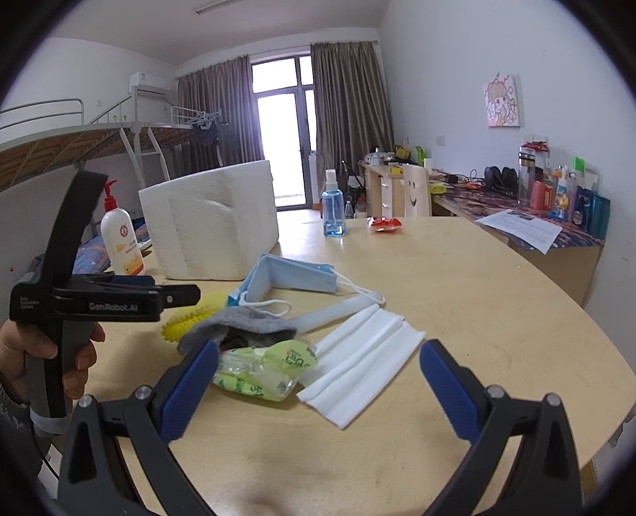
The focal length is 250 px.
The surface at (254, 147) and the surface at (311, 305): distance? 3713 mm.
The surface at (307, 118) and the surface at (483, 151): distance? 2893 mm.
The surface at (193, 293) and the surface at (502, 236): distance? 583 mm.
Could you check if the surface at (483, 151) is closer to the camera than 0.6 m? No.
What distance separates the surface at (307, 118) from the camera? 3203 mm.
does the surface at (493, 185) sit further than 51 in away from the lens No.
